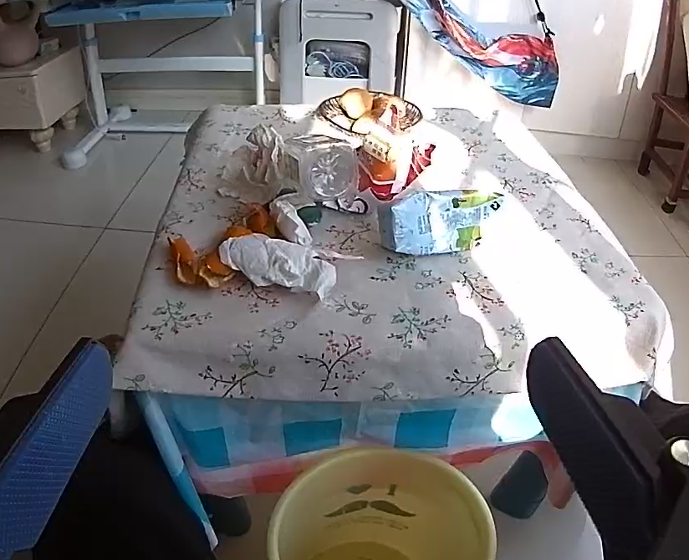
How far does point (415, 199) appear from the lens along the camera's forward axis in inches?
19.12

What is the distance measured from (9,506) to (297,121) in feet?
2.349

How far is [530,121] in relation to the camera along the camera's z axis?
5.110 ft

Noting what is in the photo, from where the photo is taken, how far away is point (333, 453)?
0.515m

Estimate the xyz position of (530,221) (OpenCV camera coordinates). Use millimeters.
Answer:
(212, -62, 559)

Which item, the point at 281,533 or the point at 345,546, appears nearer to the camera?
the point at 281,533

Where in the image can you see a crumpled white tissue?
[278,263]

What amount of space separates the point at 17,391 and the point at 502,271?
2.823 feet

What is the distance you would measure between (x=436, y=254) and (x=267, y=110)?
0.400 m

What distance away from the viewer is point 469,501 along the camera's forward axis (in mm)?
494

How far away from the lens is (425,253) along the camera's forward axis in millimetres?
507

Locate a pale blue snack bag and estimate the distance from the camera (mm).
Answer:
(432,224), 494 mm

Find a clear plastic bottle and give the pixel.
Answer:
(324,170)

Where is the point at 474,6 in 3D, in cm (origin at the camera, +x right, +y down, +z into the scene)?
(39.2, -78.1, 131.6)

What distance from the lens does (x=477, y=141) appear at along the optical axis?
71.4 centimetres

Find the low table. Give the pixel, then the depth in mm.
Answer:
(403, 324), 431 mm

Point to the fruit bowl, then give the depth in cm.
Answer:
(370, 111), 72.9 cm

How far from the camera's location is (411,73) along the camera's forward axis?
4.789ft

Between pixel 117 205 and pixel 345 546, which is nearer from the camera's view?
pixel 345 546

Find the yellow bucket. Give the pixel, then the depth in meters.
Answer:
(382,550), 0.658 meters

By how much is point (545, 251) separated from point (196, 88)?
59.69 inches

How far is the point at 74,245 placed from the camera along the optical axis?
116.5 cm

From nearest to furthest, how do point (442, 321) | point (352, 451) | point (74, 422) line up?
1. point (74, 422)
2. point (442, 321)
3. point (352, 451)
